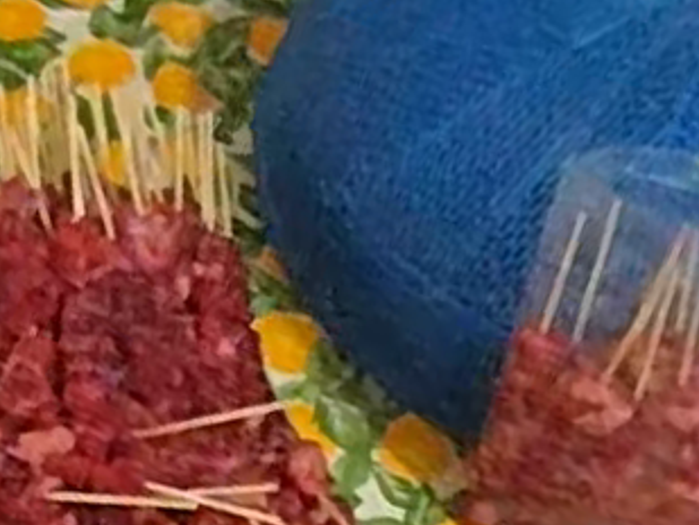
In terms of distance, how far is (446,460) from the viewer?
0.821 meters

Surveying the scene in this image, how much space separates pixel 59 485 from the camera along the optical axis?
63.8cm

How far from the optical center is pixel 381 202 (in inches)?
34.19

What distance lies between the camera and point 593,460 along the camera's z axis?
74.7 centimetres

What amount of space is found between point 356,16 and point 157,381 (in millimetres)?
333

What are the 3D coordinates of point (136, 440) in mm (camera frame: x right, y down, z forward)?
(-103, 86, 658)

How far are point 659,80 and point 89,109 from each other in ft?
1.027

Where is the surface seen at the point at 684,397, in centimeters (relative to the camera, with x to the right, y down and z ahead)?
(16.4, 6.9, 72.8)

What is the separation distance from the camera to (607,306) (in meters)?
0.742

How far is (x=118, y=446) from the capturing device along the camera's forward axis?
65.2 cm

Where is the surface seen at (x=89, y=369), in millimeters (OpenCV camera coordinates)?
(-126, 52, 657)

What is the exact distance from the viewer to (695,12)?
821mm

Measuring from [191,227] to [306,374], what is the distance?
0.141 meters

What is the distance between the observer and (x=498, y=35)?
85.3cm

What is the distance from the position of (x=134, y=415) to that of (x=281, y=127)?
321 mm

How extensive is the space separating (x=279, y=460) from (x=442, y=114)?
253 mm

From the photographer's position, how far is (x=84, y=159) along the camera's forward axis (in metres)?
0.730
